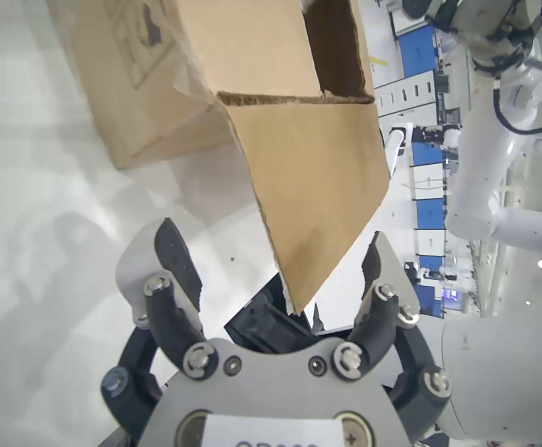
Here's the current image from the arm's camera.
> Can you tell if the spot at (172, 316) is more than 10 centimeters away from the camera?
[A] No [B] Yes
A
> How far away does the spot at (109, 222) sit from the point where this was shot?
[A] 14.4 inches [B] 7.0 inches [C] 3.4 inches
B
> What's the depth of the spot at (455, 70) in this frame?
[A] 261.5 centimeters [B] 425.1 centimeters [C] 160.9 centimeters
B
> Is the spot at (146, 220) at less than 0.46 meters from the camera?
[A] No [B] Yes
B
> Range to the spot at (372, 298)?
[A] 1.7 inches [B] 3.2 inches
B
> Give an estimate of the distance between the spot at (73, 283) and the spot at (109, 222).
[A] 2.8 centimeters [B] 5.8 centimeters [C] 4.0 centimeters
B
